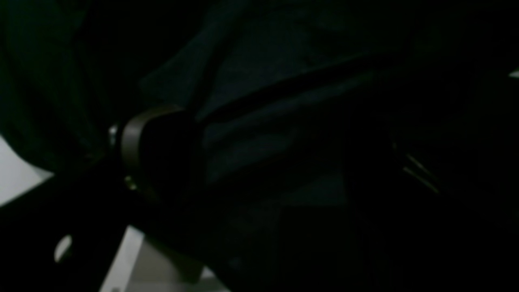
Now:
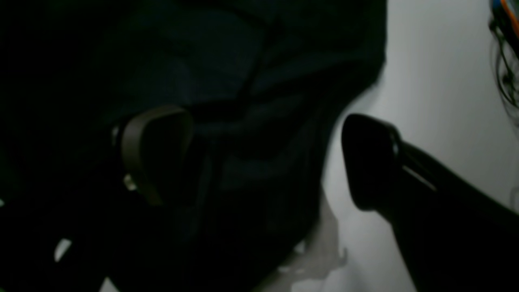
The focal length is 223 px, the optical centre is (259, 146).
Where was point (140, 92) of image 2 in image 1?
[100, 76]
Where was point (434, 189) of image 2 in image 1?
on the gripper
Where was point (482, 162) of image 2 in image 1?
out of view
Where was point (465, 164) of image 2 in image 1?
out of view
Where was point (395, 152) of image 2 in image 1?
on the gripper
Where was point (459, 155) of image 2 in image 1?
out of view
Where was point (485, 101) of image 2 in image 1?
out of view
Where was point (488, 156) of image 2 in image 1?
out of view
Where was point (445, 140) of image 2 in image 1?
out of view
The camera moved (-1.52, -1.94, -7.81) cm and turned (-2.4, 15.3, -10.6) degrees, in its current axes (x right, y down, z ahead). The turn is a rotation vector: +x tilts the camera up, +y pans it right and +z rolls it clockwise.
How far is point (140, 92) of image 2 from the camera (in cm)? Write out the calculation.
Match in image 1: (100, 76)
Lens distortion: small
Without the rotation = (100, 76) rotated by (2.4, -15.3, 10.6) degrees = (5, 1)
Shift in x = 5 - 140 = -135 px
Pixels from centre = 5 - 259 = -254 px
Depth = (focal length * move right - pixels from centre * move ahead) / shift = (223 * (-1.52) - (-254) * (-7.81)) / (-135) = (-338.96 - 1983.74) / (-135) = -2322.7 / (-135) = 17.2 cm
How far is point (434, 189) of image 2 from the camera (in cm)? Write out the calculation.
Match in image 1: it moves with the camera, so can't triangulate
Depth ≈ 5.3 cm
